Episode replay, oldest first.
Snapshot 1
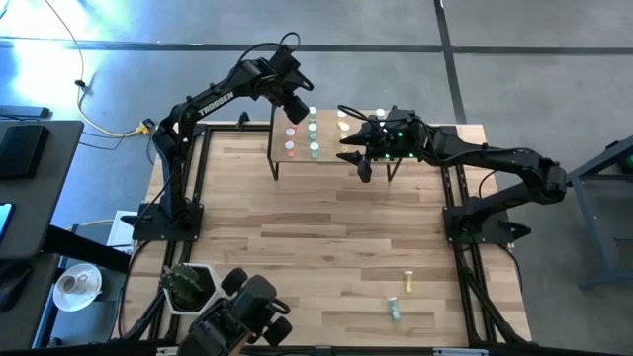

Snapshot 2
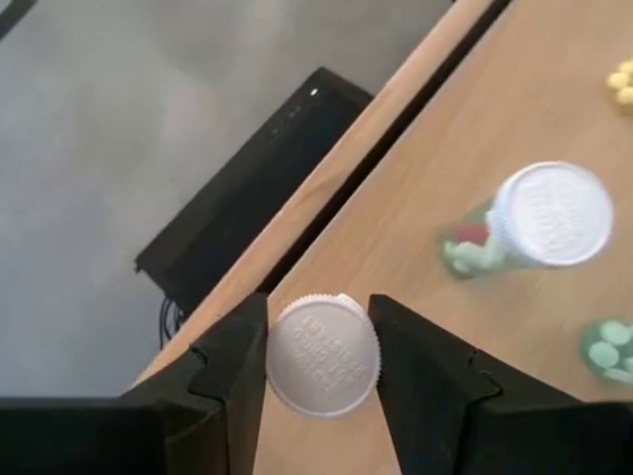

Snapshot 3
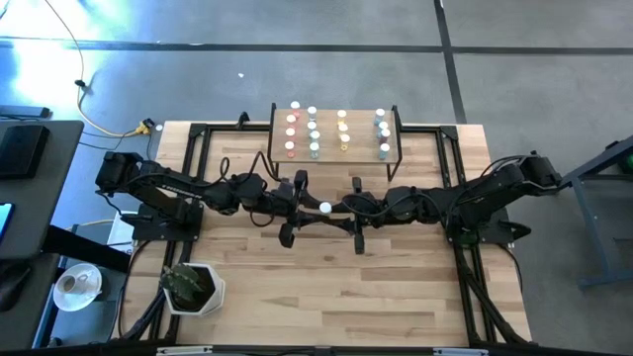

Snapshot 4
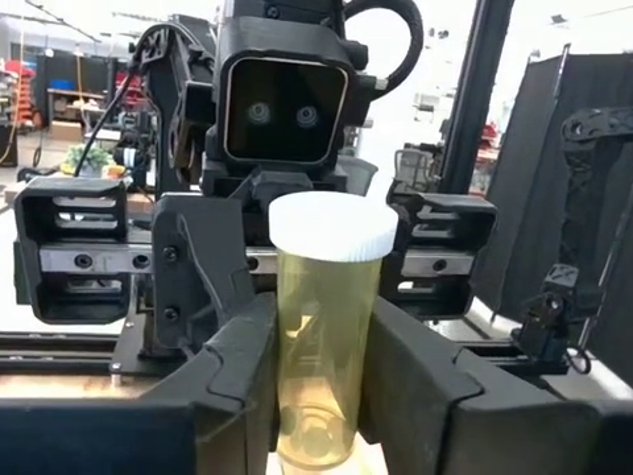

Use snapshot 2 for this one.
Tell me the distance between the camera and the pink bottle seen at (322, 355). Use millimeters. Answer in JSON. {"estimate_mm": 92}
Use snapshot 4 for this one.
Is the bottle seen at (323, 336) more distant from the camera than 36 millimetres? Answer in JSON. {"estimate": true}
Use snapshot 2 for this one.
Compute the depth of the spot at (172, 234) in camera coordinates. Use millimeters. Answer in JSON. {"estimate_mm": 661}
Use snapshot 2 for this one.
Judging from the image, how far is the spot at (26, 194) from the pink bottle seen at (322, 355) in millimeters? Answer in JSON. {"estimate_mm": 1345}
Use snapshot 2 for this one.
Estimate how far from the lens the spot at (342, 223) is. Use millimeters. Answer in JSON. {"estimate_mm": 167}
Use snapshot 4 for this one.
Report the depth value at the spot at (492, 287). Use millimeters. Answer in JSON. {"estimate_mm": 2847}
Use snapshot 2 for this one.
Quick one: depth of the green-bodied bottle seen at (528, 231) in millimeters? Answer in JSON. {"estimate_mm": 105}
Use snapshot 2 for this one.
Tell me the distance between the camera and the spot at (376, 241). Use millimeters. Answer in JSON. {"estimate_mm": 166}
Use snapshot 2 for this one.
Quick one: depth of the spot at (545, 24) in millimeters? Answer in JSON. {"estimate_mm": 179}
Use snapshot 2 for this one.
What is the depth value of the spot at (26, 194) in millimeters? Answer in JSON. {"estimate_mm": 1145}
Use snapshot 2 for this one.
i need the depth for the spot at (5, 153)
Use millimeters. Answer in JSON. {"estimate_mm": 1166}
